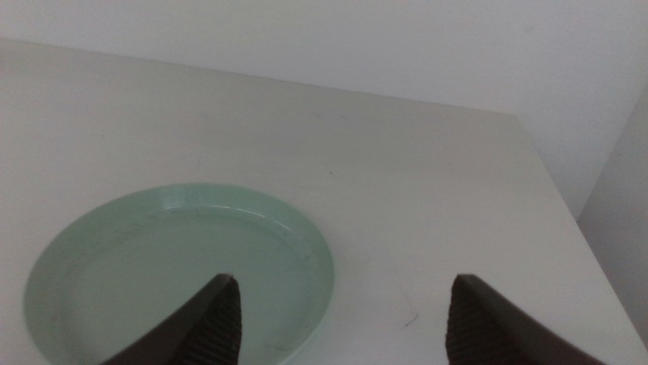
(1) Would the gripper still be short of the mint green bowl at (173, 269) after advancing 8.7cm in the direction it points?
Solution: yes
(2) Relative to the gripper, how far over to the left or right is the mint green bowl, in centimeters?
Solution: left: 11.2
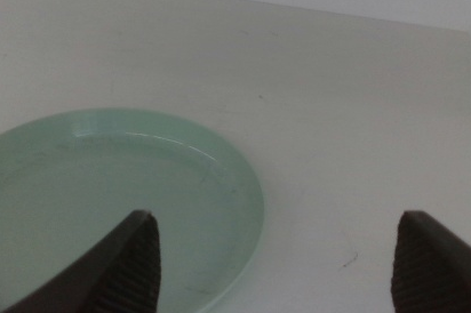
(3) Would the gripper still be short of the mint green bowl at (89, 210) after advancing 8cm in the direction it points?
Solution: yes
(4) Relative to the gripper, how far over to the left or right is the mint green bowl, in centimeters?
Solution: left: 10.7
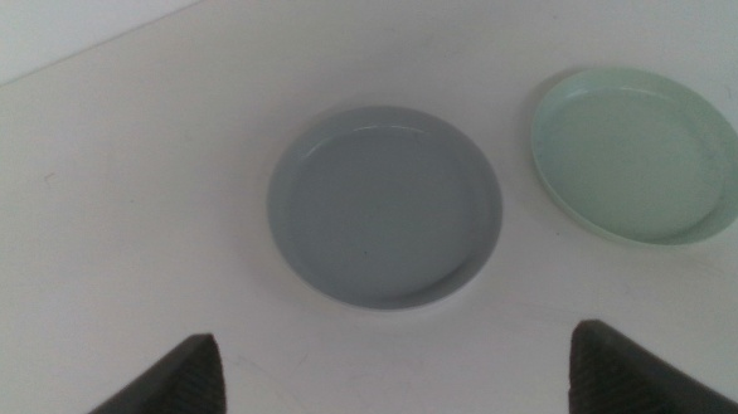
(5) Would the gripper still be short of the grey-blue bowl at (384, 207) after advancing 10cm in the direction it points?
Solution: yes
